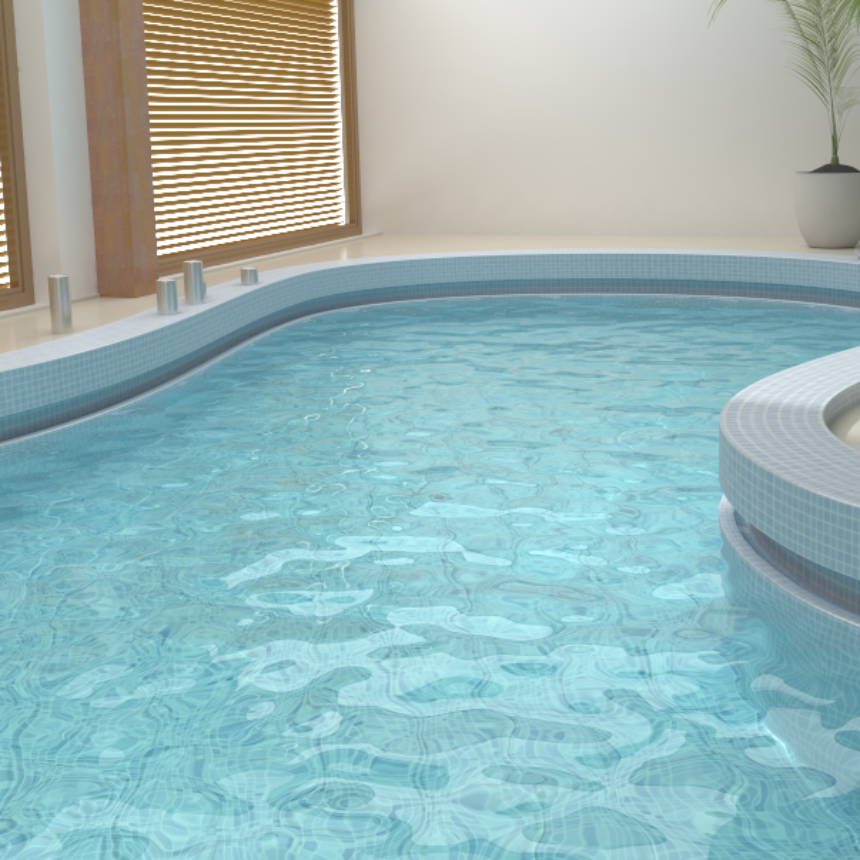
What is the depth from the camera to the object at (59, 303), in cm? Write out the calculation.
Edge pixels: (58, 274), (62, 333)
Real size parallel to the image plane: about 33.2 cm
Apparent size = sqrt((62 - 58)^2 + (333 - 274)^2) = 59 px
Focal length: about 1260 px
Distance = focal length * real size / apparent size = 1260 * 33.2 / 59 = 709.0 cm
